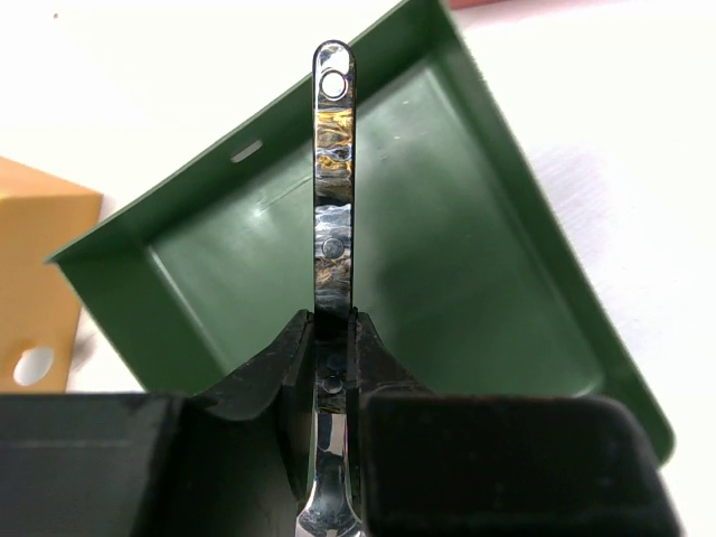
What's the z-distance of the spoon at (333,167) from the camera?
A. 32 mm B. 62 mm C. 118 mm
C.

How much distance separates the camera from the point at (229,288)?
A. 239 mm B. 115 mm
A.

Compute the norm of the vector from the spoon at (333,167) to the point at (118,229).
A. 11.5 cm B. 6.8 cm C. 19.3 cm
A.

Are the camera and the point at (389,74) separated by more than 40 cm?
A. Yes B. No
B.

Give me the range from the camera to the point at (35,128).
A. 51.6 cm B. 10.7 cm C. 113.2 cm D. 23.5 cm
D.

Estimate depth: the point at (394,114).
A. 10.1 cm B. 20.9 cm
B.

